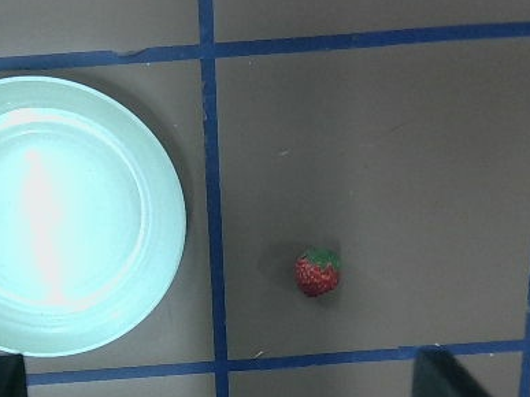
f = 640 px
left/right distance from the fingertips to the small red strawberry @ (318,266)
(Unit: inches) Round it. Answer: Something like 3in to the right.
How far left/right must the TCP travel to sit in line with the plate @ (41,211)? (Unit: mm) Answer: Best guess: 110mm to the left.
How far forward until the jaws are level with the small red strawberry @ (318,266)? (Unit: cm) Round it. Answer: Roughly 28cm.
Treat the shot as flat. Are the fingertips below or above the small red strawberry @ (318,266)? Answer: The fingertips appear below the small red strawberry @ (318,266) in the shot.
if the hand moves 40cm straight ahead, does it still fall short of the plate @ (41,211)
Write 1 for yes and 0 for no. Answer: 0
